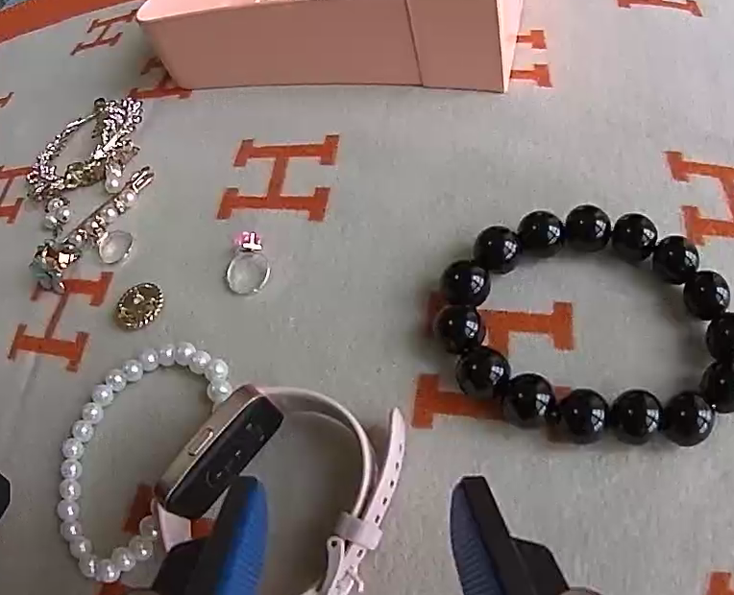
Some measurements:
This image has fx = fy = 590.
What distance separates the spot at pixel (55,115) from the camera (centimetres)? About 30.7 centimetres.
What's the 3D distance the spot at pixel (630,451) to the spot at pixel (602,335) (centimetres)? About 3.7 centimetres.
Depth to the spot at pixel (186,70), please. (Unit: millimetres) About 267 millimetres.
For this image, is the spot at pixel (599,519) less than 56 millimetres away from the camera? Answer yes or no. No.
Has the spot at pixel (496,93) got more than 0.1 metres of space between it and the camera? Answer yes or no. Yes.
